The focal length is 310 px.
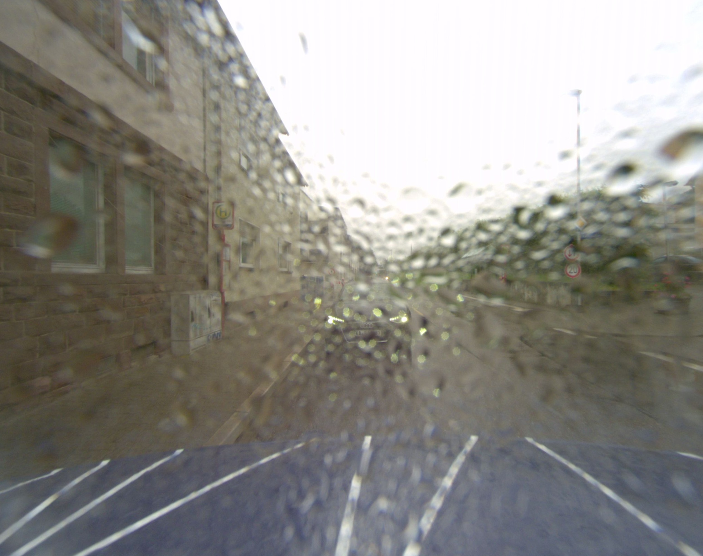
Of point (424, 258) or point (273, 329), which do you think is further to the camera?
point (424, 258)

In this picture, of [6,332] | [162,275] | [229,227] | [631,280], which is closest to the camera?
[6,332]

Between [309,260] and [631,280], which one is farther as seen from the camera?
[309,260]

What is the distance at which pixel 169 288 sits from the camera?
5.86 meters

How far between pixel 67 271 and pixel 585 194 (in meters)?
16.9

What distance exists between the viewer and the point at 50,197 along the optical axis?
160 inches

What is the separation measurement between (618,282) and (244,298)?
13.8 meters

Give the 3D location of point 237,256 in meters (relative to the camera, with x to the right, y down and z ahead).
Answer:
(-3.14, -0.59, 8.94)

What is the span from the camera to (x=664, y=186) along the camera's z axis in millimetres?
11323

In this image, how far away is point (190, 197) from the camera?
666 cm

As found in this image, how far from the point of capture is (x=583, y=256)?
13.4 m

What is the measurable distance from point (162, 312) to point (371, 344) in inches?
146

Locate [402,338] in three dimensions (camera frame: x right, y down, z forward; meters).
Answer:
(0.97, 1.13, 5.83)

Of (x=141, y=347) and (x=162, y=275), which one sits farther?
(x=162, y=275)

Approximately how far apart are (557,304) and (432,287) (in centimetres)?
1748

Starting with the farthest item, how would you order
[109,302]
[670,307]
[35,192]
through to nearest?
[670,307] → [109,302] → [35,192]

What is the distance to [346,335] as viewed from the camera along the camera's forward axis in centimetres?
598

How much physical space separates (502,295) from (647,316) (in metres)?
9.59

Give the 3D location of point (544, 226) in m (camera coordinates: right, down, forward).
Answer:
(10.48, -2.78, 16.43)

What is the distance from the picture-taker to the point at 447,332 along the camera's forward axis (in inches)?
338

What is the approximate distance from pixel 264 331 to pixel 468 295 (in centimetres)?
1662

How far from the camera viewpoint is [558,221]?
48.9 ft

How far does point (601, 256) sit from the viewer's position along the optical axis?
482 inches
